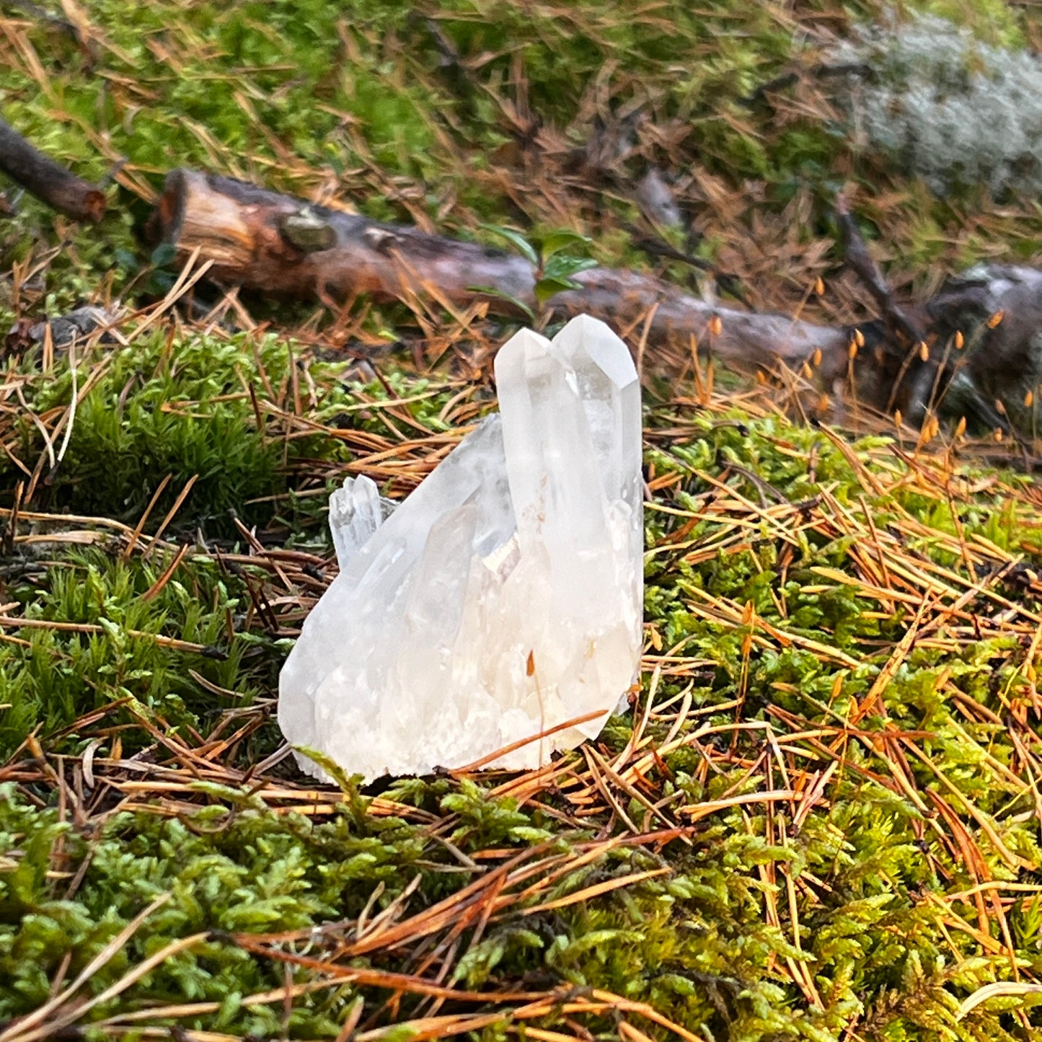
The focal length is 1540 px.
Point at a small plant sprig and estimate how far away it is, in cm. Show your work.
Position in the image: (544, 264)
Endpoints: (475, 290), (592, 241)
Size in the image = sqrt((592 - 475)^2 + (290 - 241)^2) = 127 px
Real size ≈ 4.4 cm
Distance = focal length * real size / size in the image = 1540 * 4.4 / 127 = 53.4 cm
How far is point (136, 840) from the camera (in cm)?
31.8
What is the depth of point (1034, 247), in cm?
71.4
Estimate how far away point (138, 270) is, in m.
0.54
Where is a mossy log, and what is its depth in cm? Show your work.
Position in the image: (444, 269)
Endpoints: (157, 212), (845, 352)
Size in the image = sqrt((845 - 157)^2 + (352 - 212)^2) = 702 px
Real size ≈ 25.6 cm
Distance = focal length * real size / size in the image = 1540 * 25.6 / 702 = 56.2 cm
